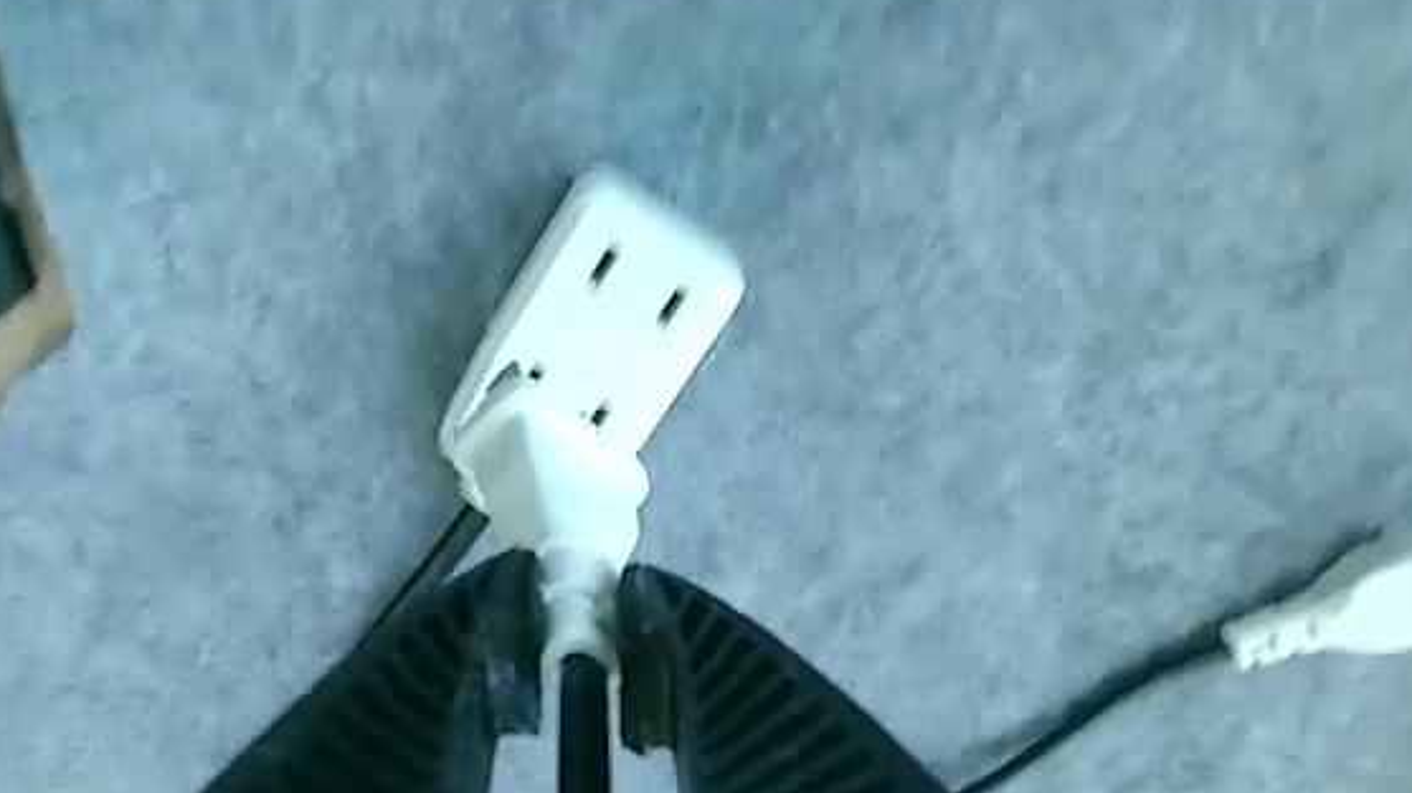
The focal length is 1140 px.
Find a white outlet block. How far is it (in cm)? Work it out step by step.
Position in the image: (622, 300)
Opposite edges: (505, 298), (674, 400)
Apparent size = √((674 − 505)² + (400 − 298)²) = 197 px
True size ≈ 3.0 cm
Distance from the camera = focal length × true size ÷ apparent size = 1140 × 3.0 ÷ 197 = 17.4 cm
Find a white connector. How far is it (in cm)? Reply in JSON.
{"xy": [1377, 604], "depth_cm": 20.8}
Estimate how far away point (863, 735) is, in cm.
9.6
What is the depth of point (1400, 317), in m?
0.20
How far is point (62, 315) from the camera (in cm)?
18.4
